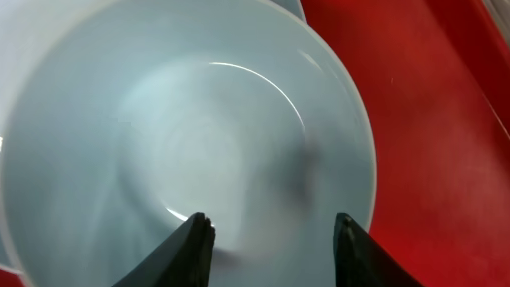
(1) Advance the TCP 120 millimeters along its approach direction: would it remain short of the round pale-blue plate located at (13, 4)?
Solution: no
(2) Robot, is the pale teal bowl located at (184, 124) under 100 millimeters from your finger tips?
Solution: yes
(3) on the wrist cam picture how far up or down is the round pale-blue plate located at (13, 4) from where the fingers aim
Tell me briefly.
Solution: 54 millimeters up.
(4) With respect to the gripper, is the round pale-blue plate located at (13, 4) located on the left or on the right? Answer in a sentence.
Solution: For the round pale-blue plate located at (13, 4), it's left.
